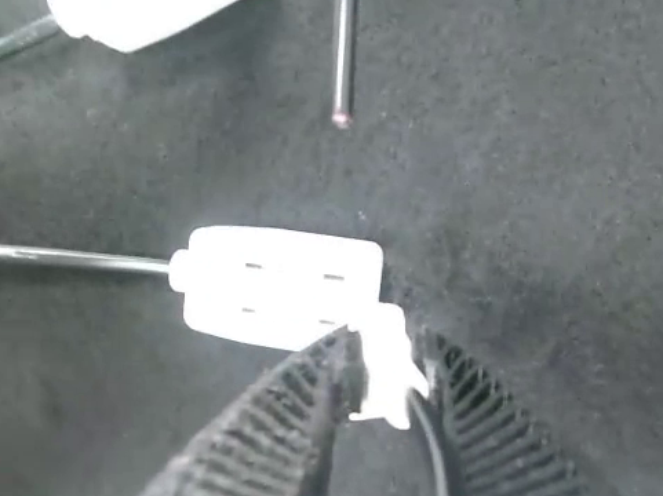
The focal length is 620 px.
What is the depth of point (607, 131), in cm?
16.8
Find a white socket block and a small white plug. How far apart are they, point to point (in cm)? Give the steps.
White socket block: at (281, 290), depth: about 15.9 cm
Small white plug: at (388, 382), depth: about 12.2 cm
Difference across the image: about 3.4 cm
Depth difference = 15.9 - 12.2 = 3.7 cm
Straight-line distance = sqrt(difference across the image^2 + depth difference^2) = sqrt(3.4^2 + 3.7^2) = 5.0 cm
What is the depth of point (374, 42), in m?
0.170
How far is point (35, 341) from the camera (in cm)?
18.4
